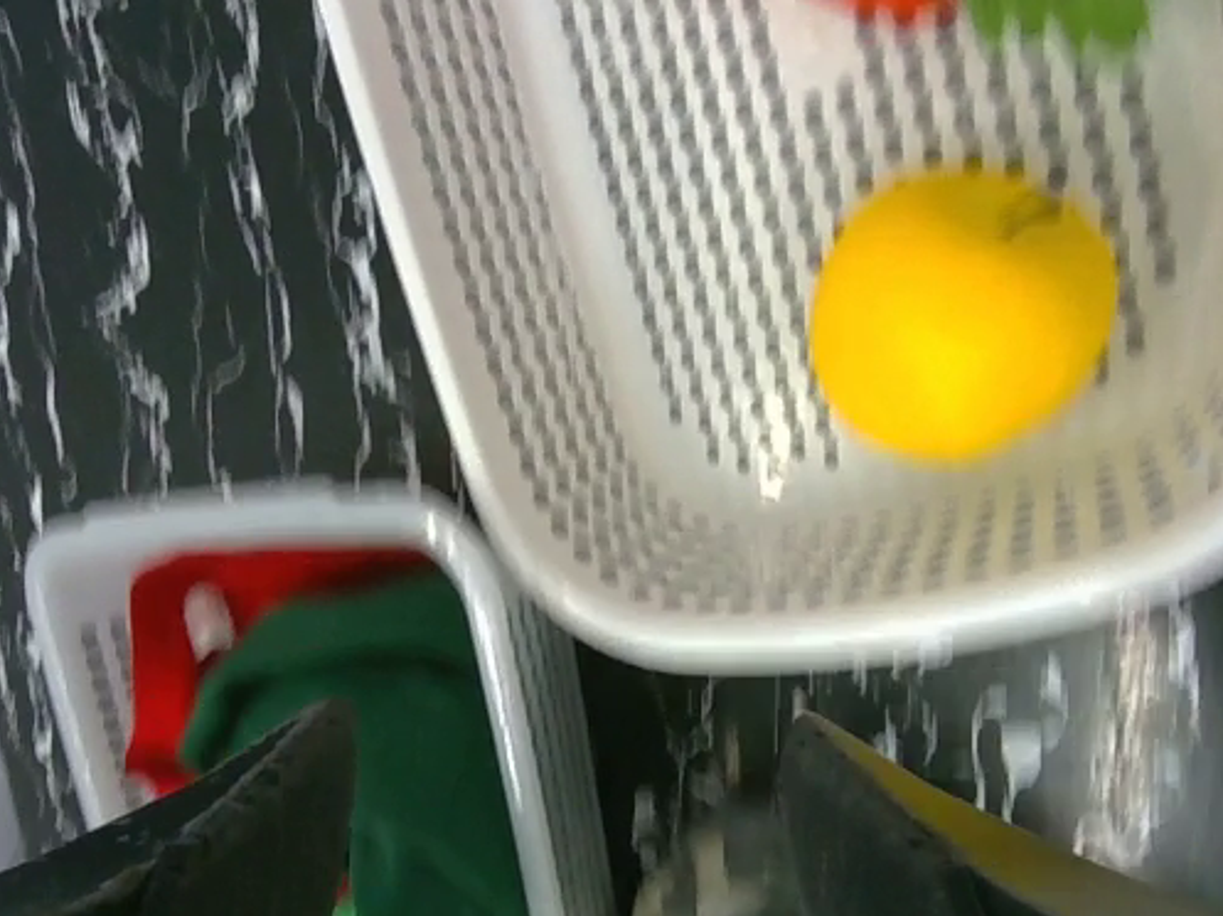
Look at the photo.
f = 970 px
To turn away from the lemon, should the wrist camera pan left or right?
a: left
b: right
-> a
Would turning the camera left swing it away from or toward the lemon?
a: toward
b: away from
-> b
